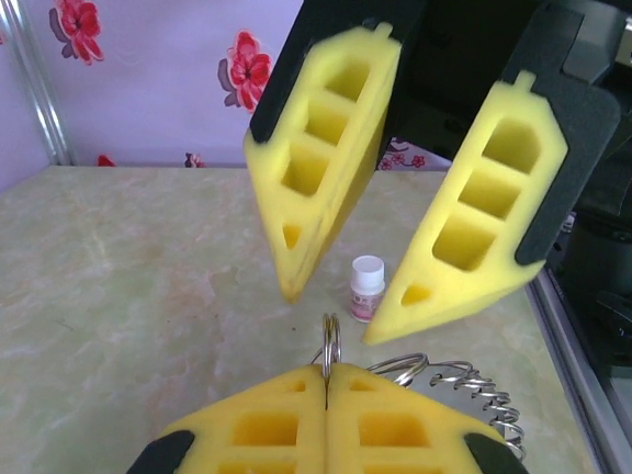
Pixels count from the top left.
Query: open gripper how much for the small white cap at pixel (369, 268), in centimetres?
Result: 2.4 cm
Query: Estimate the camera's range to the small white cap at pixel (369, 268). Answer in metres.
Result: 0.342 m
